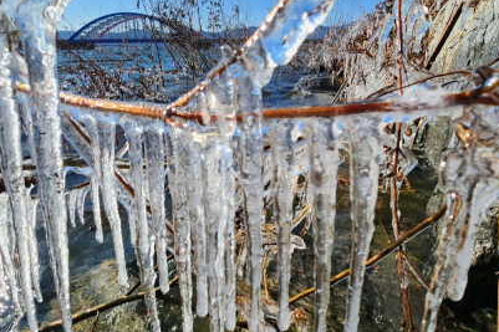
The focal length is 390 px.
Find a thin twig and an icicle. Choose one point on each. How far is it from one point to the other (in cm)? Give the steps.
Thin twig: at (381, 253), depth ≈ 44.3 cm
Icicle: at (51, 133), depth ≈ 30.1 cm
Difference across the image ≈ 33.0 cm
Depth difference = 44.3 - 30.1 = 14.2 cm
Distance = √(difference across the image² + depth difference²) = √(33.0² + 14.2²) = 35.9 cm
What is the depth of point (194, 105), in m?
0.257
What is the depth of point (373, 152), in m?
0.238
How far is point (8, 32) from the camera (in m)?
0.274
